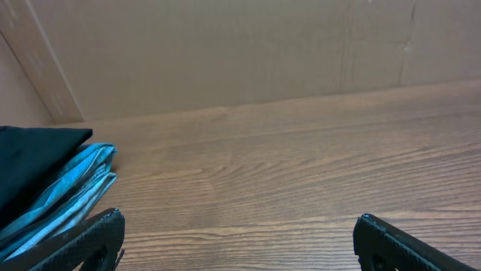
The camera depth at the black garment near column 37, row 149 is 0.32 meters.
I need to move sideways to line up with the black garment near column 37, row 149, and the move is 0.27 meters left.
